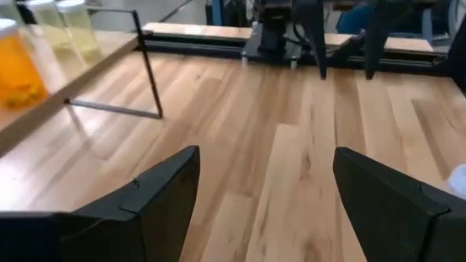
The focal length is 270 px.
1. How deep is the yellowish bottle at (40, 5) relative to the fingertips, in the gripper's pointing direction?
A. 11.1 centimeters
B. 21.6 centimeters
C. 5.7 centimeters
B
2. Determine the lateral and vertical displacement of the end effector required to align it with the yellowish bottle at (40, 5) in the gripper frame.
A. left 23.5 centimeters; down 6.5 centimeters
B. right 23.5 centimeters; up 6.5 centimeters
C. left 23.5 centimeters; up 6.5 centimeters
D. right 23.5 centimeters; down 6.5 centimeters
C
